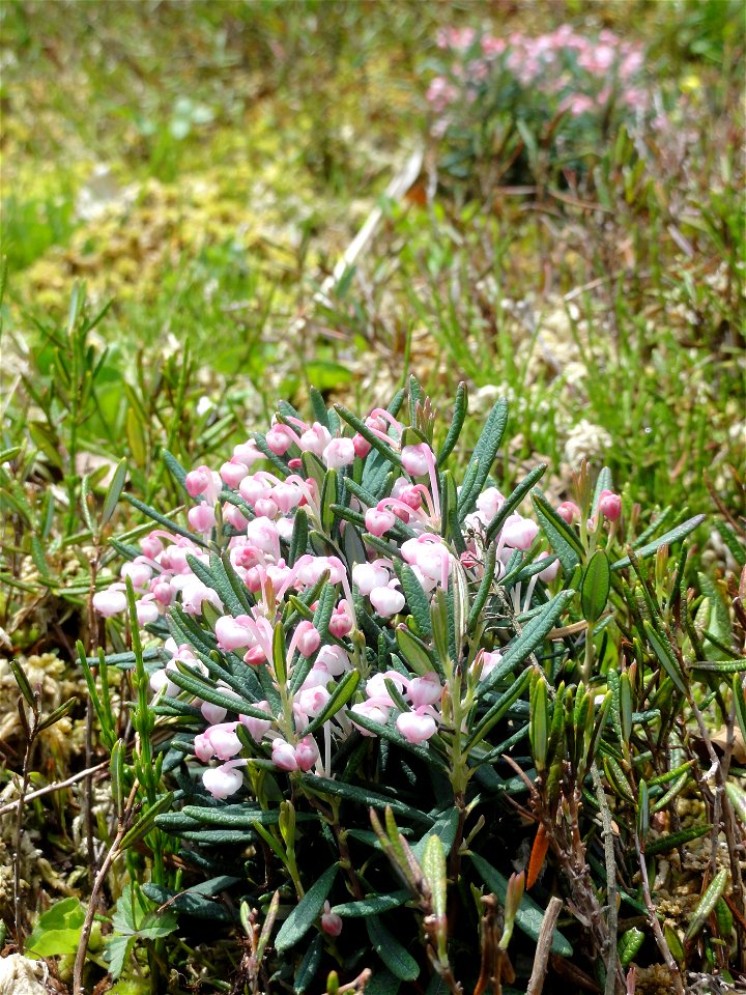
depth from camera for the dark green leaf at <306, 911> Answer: Roughly 360 mm.
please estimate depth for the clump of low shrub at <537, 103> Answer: Roughly 960 mm.
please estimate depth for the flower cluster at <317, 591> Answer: Roughly 368 mm.
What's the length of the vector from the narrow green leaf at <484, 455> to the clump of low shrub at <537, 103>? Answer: Roughly 613 mm.
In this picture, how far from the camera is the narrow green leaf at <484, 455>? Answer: Roughly 401 mm.
